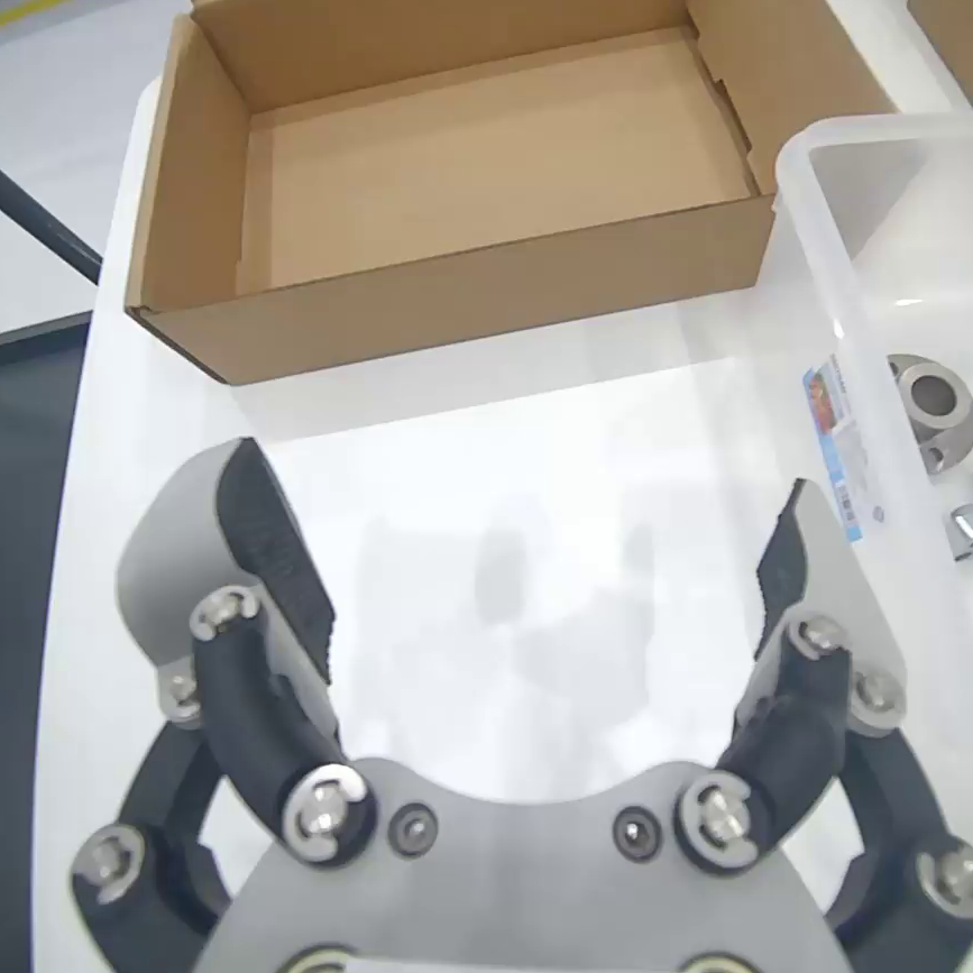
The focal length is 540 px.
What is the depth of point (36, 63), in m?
1.227
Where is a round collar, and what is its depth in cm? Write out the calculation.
Pixel: (934, 407)
Opposite edges: (921, 357), (960, 463)
Apparent size = √((960 − 921)² + (463 − 357)²) = 113 px
Physical size ≈ 4.7 cm
Depth = focal length × physical size / apparent size = 540 × 4.7 / 113 = 22.5 cm
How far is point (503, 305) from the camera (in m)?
0.242
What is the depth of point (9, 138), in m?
1.140
